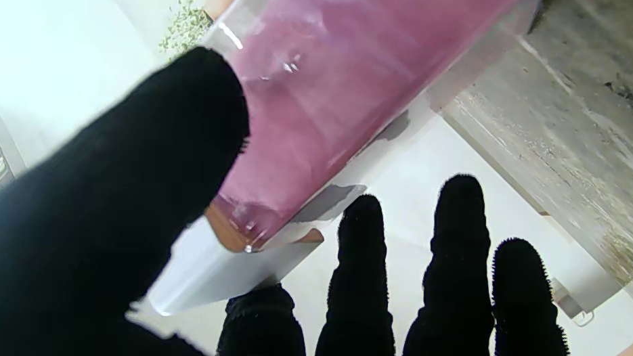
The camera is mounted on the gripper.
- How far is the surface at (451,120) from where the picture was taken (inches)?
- Around 18.7 in
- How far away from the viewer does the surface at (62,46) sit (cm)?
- Around 76.8 cm
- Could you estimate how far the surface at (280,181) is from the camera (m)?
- Around 0.090 m
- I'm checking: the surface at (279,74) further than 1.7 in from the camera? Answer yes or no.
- Yes
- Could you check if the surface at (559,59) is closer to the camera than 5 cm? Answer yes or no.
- No
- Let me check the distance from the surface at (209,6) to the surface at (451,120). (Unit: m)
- Around 0.451 m
